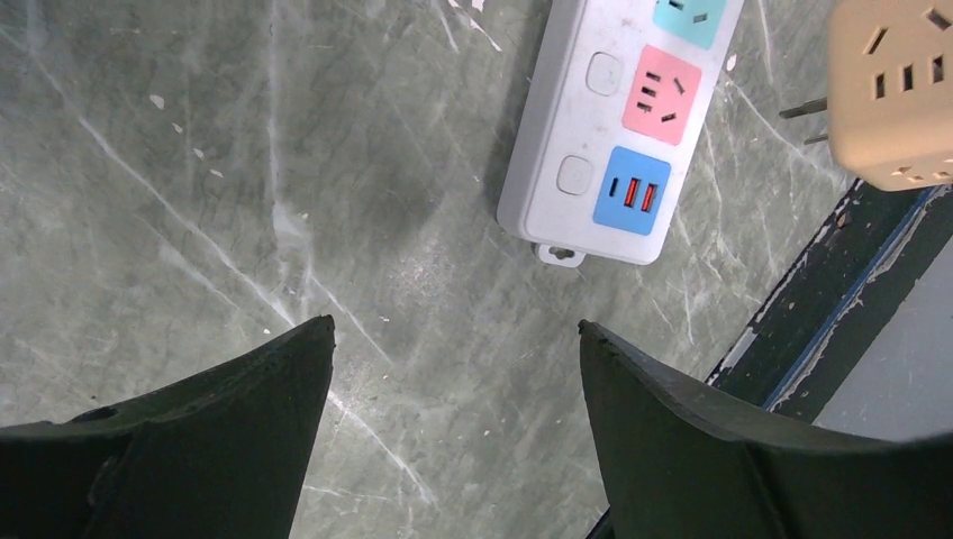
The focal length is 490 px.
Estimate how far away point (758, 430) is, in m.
0.07
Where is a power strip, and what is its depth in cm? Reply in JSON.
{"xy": [633, 53], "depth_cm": 19.7}
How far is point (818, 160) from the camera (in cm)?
29.4
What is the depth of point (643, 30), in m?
0.20
